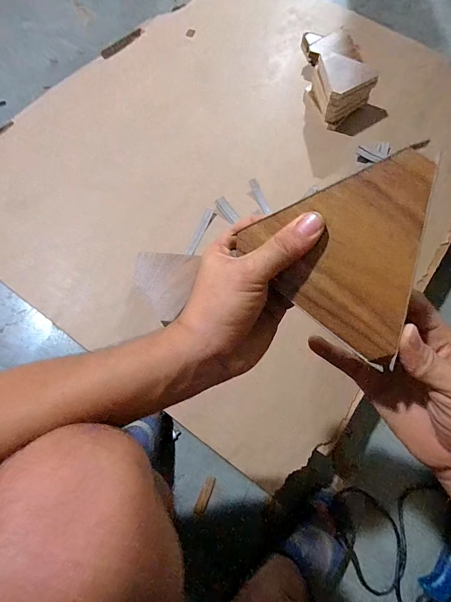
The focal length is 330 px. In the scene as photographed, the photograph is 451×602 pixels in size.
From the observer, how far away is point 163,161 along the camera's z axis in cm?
75.2

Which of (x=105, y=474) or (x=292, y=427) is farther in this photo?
(x=292, y=427)

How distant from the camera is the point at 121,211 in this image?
69.8cm

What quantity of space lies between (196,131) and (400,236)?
682 millimetres

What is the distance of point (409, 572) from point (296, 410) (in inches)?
14.46

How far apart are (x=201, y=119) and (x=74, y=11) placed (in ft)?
2.490

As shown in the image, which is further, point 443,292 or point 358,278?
point 443,292

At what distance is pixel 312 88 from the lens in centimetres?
83.8

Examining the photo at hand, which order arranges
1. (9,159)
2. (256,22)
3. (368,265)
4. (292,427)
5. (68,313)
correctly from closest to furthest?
(368,265) → (292,427) → (68,313) → (9,159) → (256,22)

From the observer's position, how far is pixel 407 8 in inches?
48.12

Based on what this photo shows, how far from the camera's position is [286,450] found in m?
0.543

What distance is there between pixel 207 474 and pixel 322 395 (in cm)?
26.5

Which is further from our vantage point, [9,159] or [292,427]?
[9,159]

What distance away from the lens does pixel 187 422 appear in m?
0.542

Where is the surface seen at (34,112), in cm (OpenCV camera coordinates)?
(-45.9, -45.3, 78.8)

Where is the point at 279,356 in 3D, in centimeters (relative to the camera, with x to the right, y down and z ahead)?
(9.7, 10.1, 59.3)

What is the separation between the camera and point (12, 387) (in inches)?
10.78

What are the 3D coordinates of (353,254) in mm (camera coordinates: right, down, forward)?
(92, -33, 236)

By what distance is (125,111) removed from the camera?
2.545ft

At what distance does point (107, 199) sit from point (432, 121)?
2.778ft

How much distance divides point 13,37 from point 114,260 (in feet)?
3.274

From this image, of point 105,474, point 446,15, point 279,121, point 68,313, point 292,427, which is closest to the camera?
point 105,474

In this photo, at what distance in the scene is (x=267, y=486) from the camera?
0.518 m
